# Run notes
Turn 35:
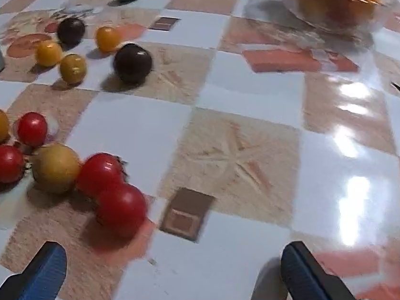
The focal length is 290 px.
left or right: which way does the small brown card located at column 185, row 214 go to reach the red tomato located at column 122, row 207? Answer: left
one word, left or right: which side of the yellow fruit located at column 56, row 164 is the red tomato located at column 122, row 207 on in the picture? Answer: right
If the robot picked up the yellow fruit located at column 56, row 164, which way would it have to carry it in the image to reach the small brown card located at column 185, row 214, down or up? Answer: down
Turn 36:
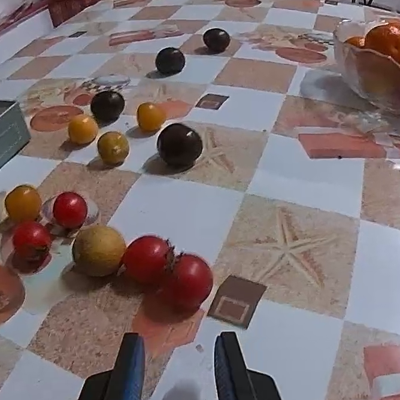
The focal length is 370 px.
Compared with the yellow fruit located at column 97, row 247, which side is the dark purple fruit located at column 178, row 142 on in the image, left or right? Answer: right
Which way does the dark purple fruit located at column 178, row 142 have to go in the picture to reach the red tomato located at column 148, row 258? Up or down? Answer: down
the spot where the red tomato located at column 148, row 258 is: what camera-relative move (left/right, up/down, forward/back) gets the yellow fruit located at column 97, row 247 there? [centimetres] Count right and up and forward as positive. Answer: (2.3, -0.5, -0.1)
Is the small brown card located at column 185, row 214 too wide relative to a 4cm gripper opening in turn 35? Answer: Nope.
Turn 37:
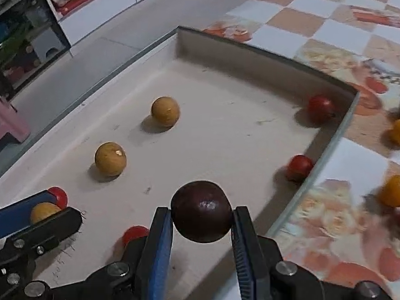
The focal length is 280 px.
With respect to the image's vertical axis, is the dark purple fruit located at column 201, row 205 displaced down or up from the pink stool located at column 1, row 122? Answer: down
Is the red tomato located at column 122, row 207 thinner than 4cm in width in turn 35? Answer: Yep.
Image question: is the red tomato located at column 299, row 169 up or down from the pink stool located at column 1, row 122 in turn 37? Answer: down
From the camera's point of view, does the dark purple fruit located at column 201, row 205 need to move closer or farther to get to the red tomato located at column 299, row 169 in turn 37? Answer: farther
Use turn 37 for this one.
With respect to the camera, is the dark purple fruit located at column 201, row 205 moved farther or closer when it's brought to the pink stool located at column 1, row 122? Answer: farther
